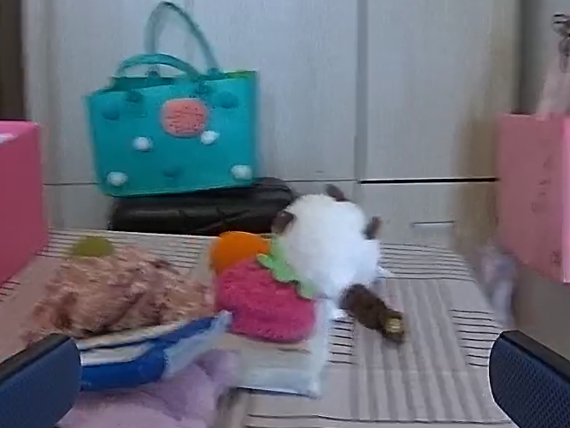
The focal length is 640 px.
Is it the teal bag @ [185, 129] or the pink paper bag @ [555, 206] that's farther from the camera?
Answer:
Looks like the teal bag.
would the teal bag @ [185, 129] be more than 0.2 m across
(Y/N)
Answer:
Y
